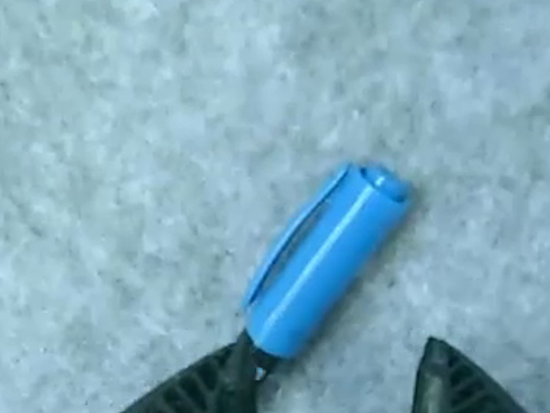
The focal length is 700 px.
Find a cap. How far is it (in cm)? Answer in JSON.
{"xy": [322, 258], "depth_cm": 12.9}
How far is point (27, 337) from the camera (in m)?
0.157
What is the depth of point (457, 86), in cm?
12.6
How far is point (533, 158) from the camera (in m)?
0.128
